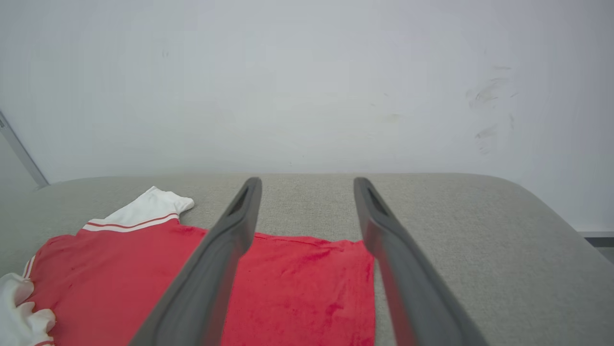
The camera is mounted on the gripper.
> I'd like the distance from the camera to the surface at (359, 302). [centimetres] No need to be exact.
approximately 23 cm
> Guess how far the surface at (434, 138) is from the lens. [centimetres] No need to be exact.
approximately 57 cm
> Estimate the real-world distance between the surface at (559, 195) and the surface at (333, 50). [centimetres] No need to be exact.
approximately 68 cm
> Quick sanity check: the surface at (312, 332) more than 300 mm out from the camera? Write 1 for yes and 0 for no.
0
